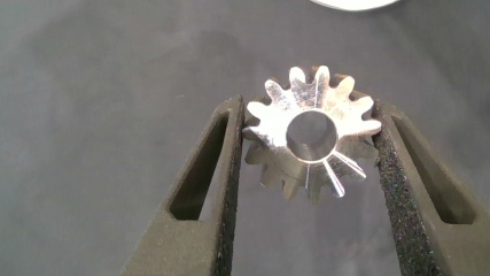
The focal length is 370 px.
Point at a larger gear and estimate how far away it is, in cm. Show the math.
Position in the image: (308, 166)
Endpoints: (310, 80), (315, 198)
Size in the image = √((315 - 310)² + (198 - 80)²) = 118 px
Actual size ≈ 3.5 cm
Distance = focal length × actual size / size in the image = 370 × 3.5 / 118 = 11.0 cm
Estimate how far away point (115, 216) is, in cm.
26.4
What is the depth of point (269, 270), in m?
0.270
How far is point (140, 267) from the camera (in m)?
0.067
